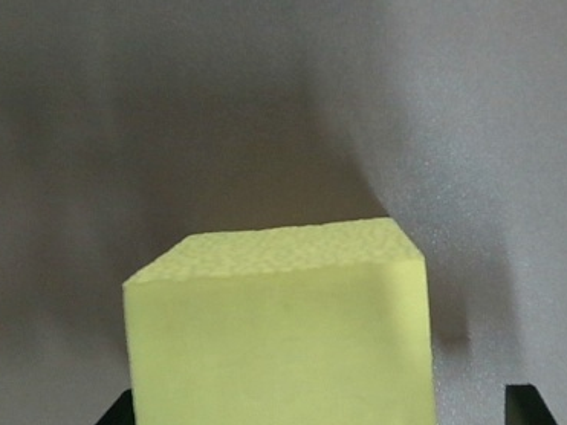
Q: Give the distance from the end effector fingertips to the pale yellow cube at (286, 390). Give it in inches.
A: 2.1 in.
